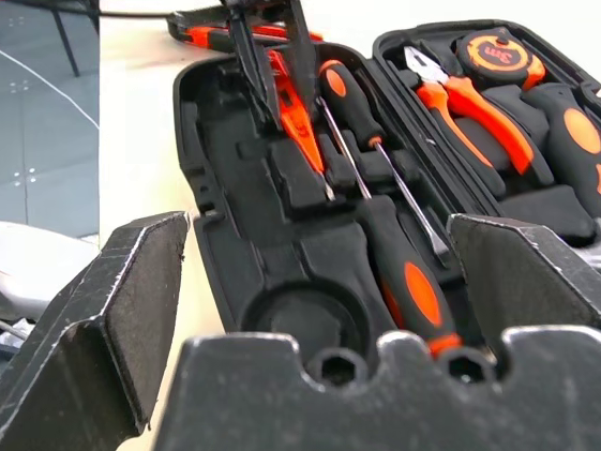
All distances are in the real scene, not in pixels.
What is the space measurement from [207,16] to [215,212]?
188 millimetres

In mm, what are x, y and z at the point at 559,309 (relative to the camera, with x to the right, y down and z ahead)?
(39, 13, 66)

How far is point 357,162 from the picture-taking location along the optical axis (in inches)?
10.11

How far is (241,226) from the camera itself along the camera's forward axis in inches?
9.18

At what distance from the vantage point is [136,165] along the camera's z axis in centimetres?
27.5

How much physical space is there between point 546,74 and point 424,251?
7.71 inches

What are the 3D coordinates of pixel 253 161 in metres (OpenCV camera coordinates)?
(-0.030, -0.041, 0.268)

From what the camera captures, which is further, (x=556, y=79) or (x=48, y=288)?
(x=48, y=288)

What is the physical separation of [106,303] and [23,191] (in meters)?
1.371

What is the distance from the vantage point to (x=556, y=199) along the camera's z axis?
0.241 m

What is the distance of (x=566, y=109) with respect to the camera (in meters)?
0.279

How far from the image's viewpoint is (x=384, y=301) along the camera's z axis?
20.9cm

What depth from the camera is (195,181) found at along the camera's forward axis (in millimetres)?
231

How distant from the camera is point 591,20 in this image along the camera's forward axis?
1.370ft

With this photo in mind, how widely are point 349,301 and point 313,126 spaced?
0.126 m

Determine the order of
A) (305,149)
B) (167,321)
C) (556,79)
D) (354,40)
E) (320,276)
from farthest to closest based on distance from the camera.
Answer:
1. (354,40)
2. (556,79)
3. (305,149)
4. (320,276)
5. (167,321)

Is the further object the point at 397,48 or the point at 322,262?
the point at 397,48

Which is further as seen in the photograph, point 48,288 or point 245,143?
point 48,288

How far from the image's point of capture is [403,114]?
273 mm

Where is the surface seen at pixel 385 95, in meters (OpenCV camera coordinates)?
(0.057, -0.088, 0.286)

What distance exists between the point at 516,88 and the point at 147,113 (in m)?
0.268

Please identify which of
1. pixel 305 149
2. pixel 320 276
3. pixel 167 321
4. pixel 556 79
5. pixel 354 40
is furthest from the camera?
pixel 354 40

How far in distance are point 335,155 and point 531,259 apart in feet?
0.633
